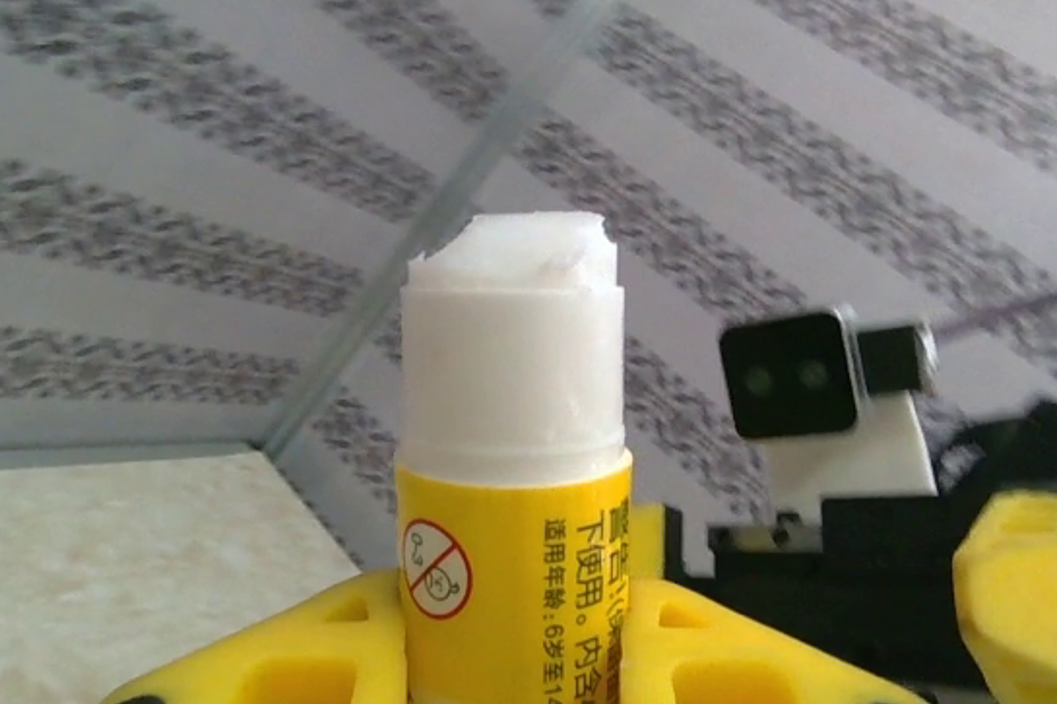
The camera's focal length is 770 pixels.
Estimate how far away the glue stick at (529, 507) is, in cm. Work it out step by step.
Actual size ~ 2.3 cm
Endpoints: (398, 507), (627, 507)
Size in pixels = 627 - 398 = 229 px
Depth = focal length * actual size / size in pixels = 770 * 2.3 / 229 = 7.7 cm
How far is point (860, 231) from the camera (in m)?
0.70
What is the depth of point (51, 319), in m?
0.61
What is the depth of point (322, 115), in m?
0.68
